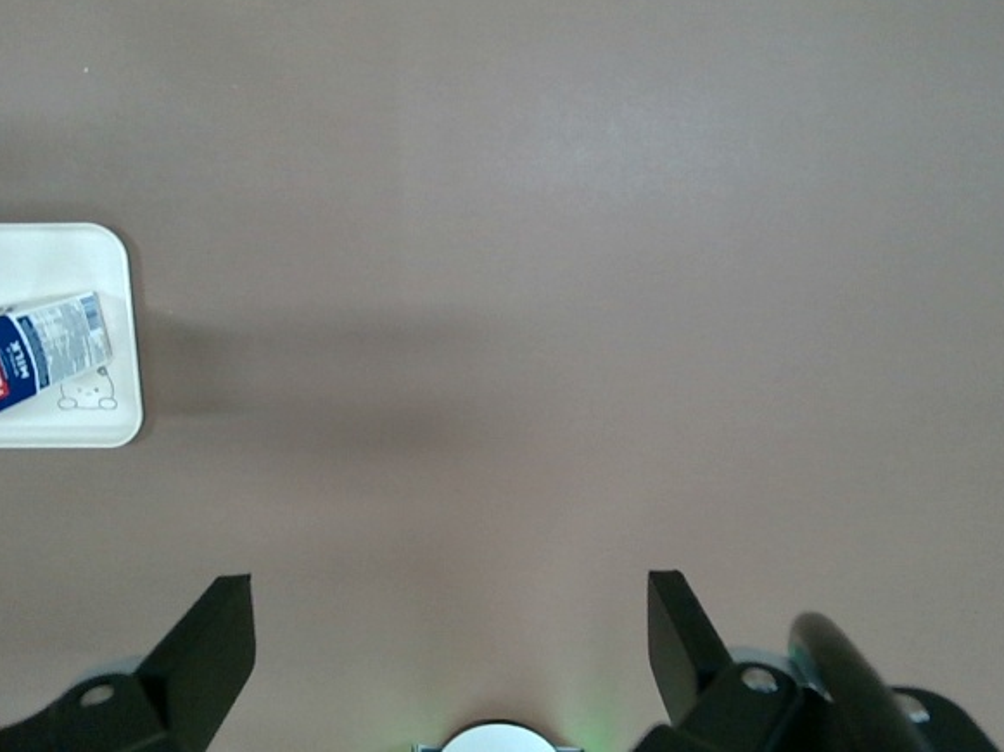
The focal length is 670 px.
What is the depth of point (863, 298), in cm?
63.5
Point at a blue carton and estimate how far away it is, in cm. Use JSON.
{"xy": [0, 355], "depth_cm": 50.1}
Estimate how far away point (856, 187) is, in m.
0.616
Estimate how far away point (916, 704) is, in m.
0.096
